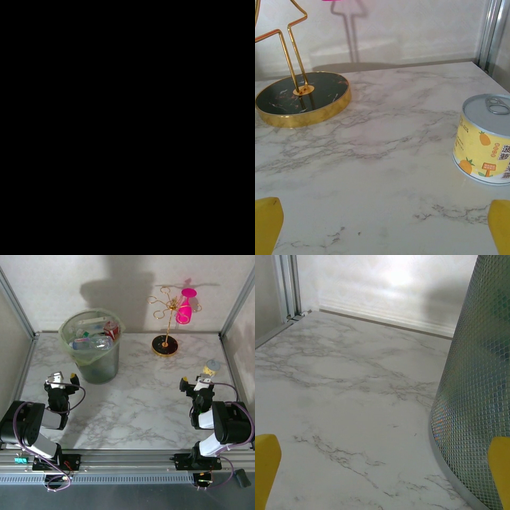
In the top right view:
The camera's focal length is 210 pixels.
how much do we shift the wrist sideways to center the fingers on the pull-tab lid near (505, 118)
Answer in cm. Right 11.2 cm.
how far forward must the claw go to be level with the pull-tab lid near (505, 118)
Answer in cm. About 11.2 cm.
